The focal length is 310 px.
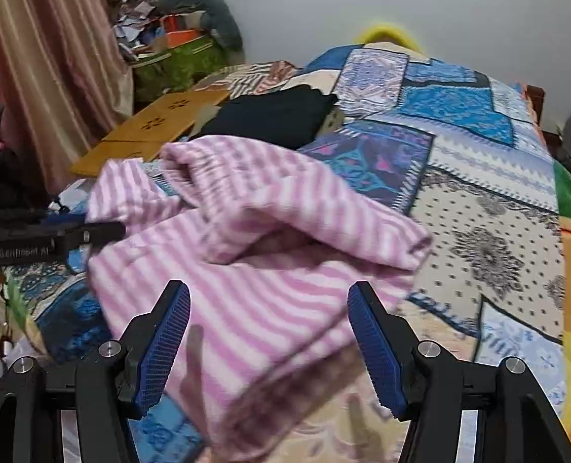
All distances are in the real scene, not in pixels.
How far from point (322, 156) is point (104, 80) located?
172.4cm

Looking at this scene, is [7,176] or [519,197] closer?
[519,197]

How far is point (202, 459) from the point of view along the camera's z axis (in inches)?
5.44

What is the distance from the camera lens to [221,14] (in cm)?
148.2

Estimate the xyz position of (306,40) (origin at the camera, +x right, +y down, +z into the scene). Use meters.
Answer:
(0.132, -1.074, 1.533)

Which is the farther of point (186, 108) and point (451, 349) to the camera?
point (186, 108)

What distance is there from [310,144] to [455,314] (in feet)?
1.100

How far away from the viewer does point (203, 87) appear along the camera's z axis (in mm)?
1172

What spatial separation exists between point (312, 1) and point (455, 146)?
1437mm

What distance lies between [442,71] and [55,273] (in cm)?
93.3

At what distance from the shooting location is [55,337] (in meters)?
0.211

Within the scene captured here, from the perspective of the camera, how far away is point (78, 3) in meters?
1.150

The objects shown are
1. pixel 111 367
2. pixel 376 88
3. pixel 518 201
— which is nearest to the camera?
pixel 111 367

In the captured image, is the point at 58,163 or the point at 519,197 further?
the point at 58,163

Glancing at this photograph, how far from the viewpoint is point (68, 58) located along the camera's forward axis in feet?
4.100

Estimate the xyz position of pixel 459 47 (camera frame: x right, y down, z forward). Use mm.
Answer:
(904, -906, 1199)

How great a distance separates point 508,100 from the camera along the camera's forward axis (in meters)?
0.508

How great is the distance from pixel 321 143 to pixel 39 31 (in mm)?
1786

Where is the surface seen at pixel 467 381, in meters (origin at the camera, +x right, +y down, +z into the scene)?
(0.050, 0.041, 0.068)

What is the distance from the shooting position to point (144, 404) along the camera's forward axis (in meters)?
0.064

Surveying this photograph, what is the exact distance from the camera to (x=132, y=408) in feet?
0.198

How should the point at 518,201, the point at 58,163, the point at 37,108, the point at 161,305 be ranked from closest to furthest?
the point at 161,305
the point at 518,201
the point at 37,108
the point at 58,163

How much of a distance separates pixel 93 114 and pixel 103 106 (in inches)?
3.17
